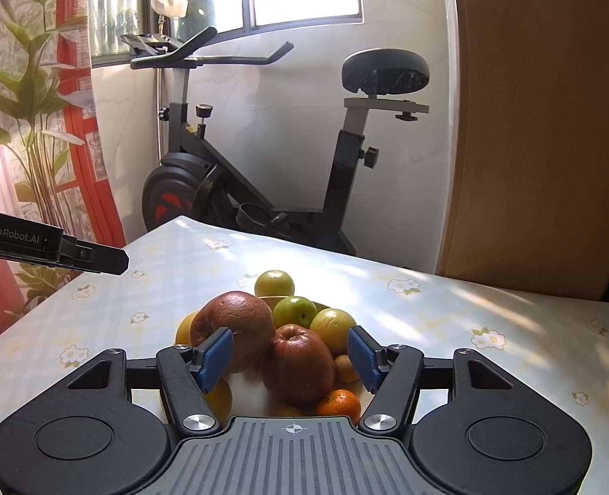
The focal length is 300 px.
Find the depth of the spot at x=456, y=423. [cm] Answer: Roughly 5.3 centimetres.
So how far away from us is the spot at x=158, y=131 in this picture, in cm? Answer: Roughly 121.8 centimetres.
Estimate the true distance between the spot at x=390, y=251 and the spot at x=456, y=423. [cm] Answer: Roughly 110.8 centimetres.
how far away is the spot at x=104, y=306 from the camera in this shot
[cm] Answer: Roughly 36.8 centimetres.
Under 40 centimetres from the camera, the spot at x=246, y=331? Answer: Yes.
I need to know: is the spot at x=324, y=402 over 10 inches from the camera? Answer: No.
